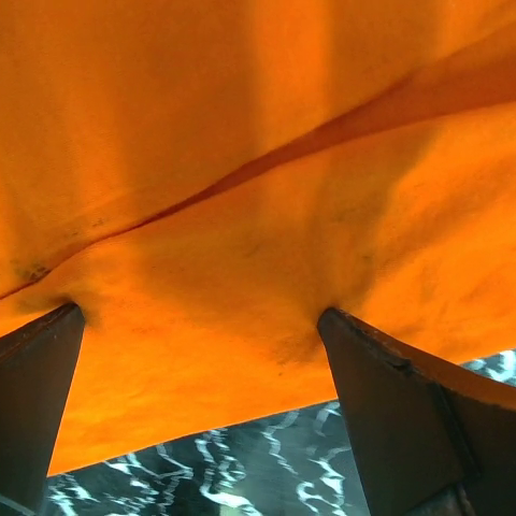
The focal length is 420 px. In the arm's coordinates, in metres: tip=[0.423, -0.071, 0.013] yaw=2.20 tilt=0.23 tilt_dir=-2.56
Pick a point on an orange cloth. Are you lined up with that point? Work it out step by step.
Orange cloth: pixel (68, 149)
Spot straight below the gripper: (203, 316)
Gap right in the picture ≈ -0.037 m
Gap up in the picture ≈ 0.060 m
Picture right, in the arm's axes = (cos(yaw), sin(yaw)) = (cos(2.20), sin(2.20)) = (-0.589, 0.808)
Picture up, in the arm's axes = (-sin(yaw), cos(yaw)) = (-0.808, -0.589)
Move = gap right * picture right + gap up * picture up = -0.037 * (-0.589, 0.808) + 0.060 * (-0.808, -0.589) = (-0.027, -0.065) m
Target = tip + move = (0.423, -0.071) + (-0.027, -0.065) = (0.396, -0.136) m
Length of the move = sqrt((-0.027)^2 + (-0.065)^2) = 0.070 m
Lined up (within 0.02 m)? 0.070 >= 0.02, so no
